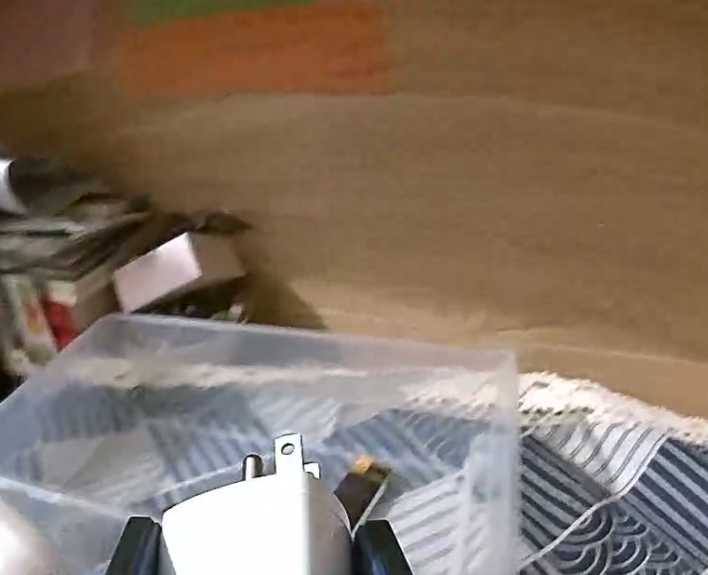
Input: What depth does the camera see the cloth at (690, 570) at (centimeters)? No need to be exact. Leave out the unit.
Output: 24
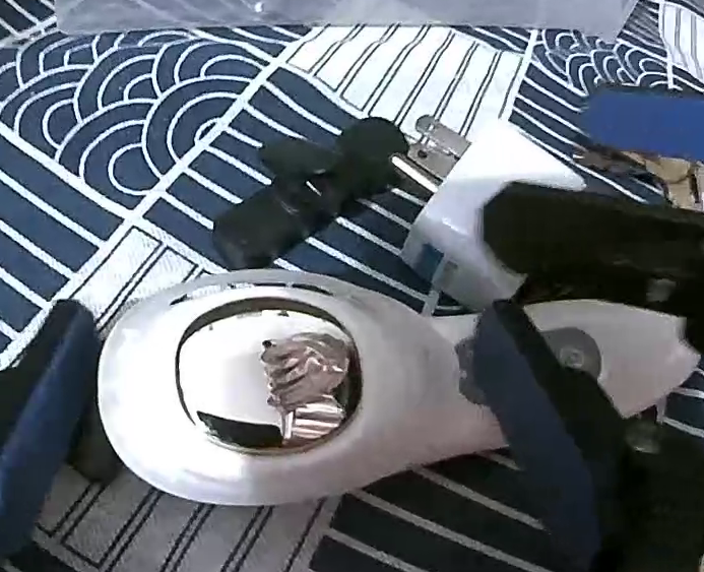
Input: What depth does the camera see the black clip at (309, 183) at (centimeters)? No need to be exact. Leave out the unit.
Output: 16
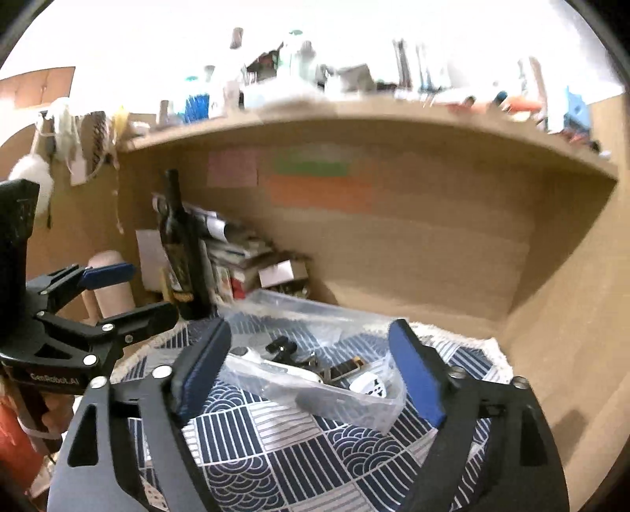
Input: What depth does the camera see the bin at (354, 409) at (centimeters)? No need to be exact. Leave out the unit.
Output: 23
